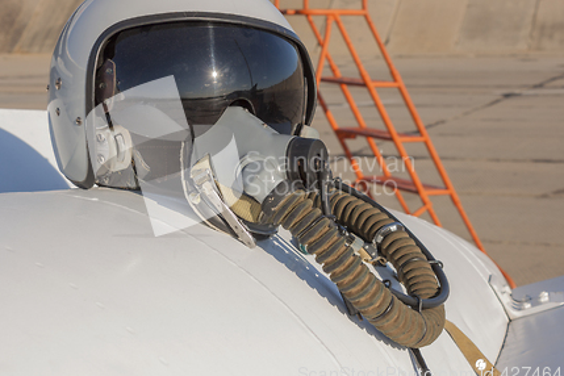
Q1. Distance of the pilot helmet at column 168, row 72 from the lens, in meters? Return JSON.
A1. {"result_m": 0.936}

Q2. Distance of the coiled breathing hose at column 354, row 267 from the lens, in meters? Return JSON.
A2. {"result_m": 0.784}

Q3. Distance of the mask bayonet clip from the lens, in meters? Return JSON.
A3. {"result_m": 0.842}

